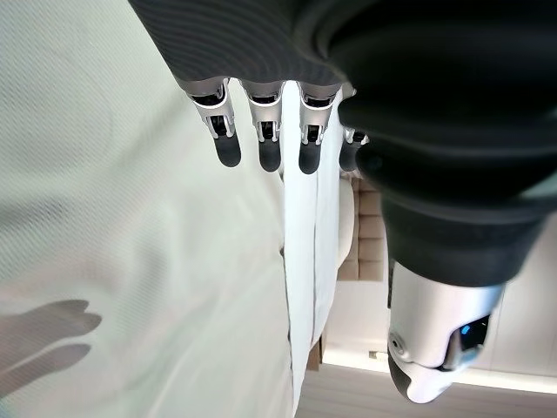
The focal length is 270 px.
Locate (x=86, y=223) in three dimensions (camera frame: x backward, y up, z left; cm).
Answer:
(-20.3, 0.1, 14.9)

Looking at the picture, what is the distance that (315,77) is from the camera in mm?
79

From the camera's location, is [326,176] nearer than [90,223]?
No

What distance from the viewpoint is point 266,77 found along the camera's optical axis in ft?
0.27

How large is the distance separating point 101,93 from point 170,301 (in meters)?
0.19

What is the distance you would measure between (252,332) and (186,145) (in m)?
0.32

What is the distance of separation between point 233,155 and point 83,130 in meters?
0.13

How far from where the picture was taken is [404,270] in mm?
65

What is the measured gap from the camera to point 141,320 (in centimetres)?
24.6

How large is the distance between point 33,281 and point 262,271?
1.069 ft

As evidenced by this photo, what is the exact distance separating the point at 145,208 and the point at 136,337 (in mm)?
117

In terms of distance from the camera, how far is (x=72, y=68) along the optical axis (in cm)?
19.2

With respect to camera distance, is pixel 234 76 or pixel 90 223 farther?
pixel 90 223

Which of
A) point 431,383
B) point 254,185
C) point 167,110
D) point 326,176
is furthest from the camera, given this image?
point 326,176

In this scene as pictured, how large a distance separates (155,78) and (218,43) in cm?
21.2

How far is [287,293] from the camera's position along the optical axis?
0.65 metres

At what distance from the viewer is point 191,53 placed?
2.96 inches

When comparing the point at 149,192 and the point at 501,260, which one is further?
the point at 149,192

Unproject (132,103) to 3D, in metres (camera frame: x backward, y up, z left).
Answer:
(-0.224, 0.101, 0.126)

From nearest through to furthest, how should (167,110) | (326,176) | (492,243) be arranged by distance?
(492,243) < (167,110) < (326,176)

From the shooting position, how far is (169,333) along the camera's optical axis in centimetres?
27.4

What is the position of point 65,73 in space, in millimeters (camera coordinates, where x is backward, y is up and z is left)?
(-189, 107, 155)

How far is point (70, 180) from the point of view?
0.639 ft
